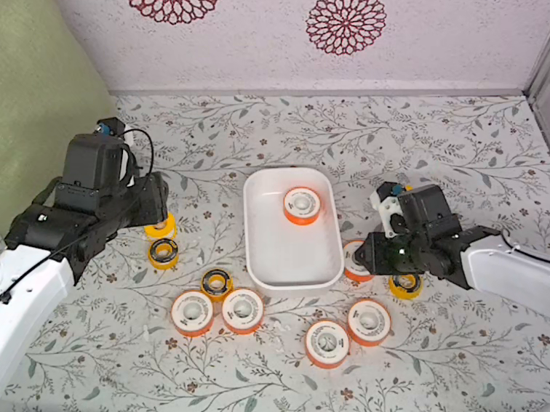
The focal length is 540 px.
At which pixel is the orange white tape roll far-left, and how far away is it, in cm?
(301, 205), 103.3 cm
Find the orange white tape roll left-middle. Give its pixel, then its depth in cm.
(190, 313), 90.4 cm
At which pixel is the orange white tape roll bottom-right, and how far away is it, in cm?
(369, 321), 89.8 cm
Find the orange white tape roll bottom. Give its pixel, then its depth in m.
(327, 342), 0.878 m
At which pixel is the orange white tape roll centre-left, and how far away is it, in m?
(243, 309), 0.905 m
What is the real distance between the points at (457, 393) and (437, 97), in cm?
64.6
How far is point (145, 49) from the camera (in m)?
1.20
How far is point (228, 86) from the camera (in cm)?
127.7
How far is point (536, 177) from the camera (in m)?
1.09
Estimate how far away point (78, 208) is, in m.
0.60
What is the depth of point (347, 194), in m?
1.07
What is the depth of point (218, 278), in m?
0.94
